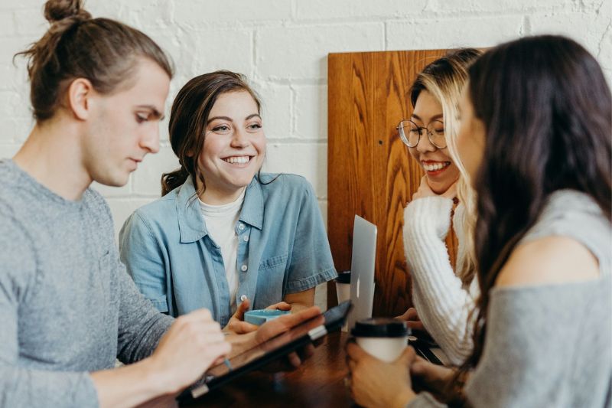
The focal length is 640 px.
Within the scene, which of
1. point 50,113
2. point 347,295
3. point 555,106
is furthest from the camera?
point 347,295

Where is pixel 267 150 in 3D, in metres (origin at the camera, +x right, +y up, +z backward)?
(-0.11, 0.15, -1.80)

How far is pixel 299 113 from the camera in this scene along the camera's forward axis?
70.2 inches

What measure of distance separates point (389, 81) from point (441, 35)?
0.59 feet

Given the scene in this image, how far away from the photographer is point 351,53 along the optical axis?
172cm

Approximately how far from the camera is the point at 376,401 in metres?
0.85

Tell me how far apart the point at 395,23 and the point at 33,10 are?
3.55ft

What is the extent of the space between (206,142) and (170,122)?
5.2 inches

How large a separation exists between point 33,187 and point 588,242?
2.40 feet

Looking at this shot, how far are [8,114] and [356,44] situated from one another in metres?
1.08

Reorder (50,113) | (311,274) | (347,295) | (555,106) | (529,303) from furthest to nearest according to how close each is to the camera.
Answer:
(311,274), (347,295), (50,113), (555,106), (529,303)

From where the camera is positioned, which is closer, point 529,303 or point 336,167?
point 529,303

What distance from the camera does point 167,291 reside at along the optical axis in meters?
1.56

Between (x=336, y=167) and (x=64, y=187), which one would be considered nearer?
(x=64, y=187)

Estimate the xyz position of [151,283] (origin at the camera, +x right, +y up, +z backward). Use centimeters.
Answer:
(-37, -19, -153)

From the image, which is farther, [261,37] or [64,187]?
[261,37]

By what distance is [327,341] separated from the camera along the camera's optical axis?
4.22 feet

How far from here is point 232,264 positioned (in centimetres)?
162

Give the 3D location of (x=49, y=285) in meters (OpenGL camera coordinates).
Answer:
(-0.36, -0.11, -0.91)

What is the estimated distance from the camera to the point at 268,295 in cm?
163

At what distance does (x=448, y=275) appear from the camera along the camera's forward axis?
3.94ft

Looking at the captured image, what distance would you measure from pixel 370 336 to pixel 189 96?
93 cm

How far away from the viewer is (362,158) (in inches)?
69.0
